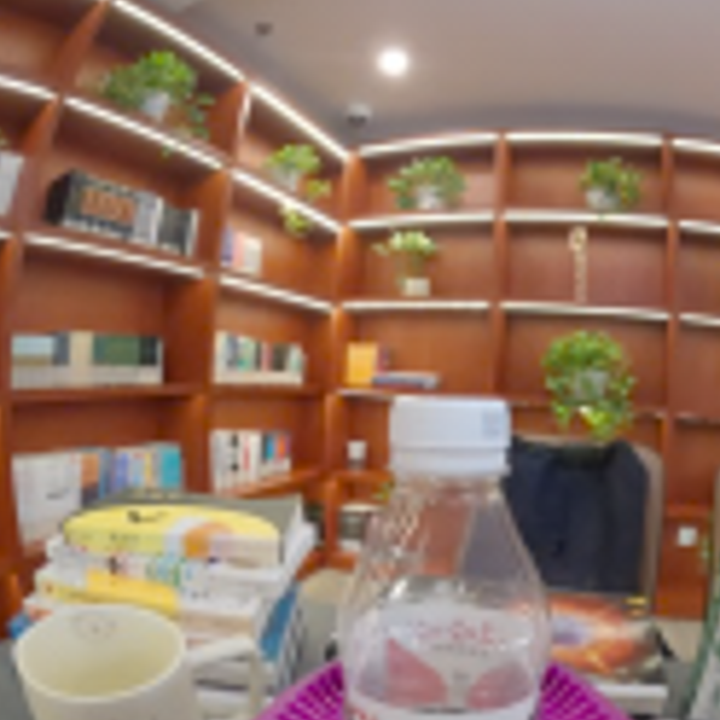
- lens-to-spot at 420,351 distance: 2.47m
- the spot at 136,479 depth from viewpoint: 1.59m
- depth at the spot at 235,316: 2.19m
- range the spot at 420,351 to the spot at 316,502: 0.95m
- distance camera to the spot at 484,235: 2.34m
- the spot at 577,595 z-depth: 0.38m
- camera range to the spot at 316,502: 2.58m
